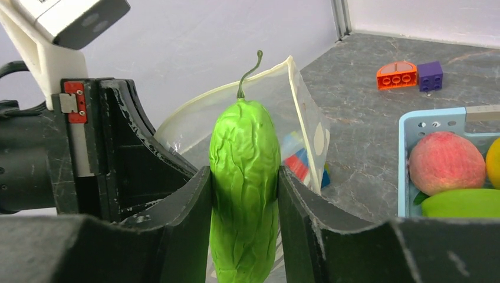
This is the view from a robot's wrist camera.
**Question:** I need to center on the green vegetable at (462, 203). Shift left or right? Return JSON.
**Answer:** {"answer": "right"}

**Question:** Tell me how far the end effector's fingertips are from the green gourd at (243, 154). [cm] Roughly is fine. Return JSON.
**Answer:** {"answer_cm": 3}

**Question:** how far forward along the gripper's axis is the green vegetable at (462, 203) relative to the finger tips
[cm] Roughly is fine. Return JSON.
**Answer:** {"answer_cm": 3}

